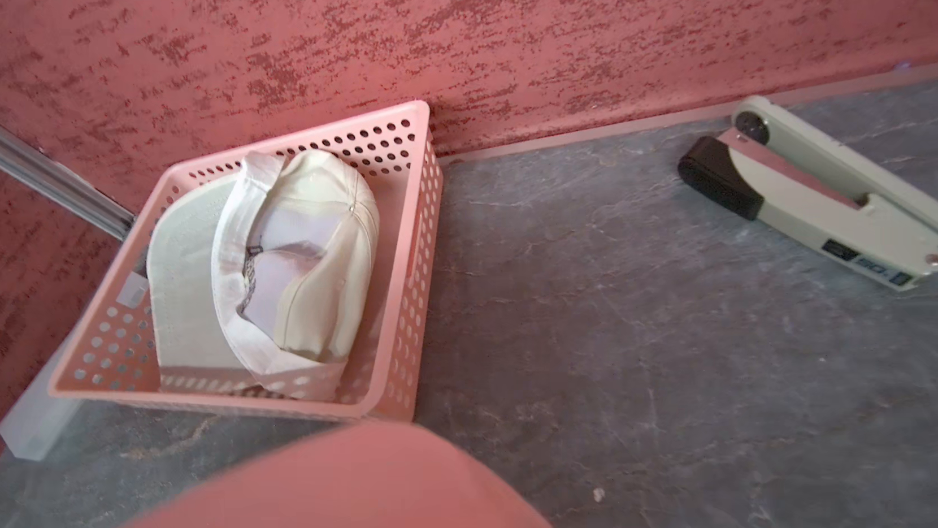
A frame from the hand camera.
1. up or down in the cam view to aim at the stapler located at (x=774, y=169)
up
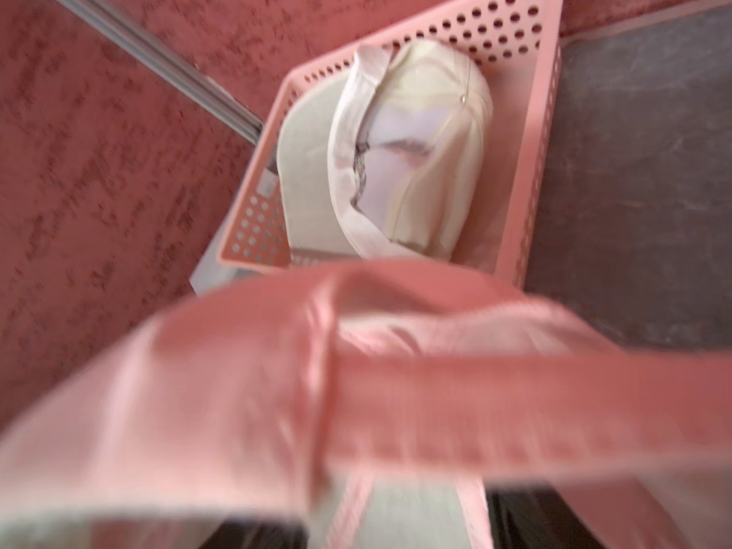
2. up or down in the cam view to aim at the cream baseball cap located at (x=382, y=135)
up
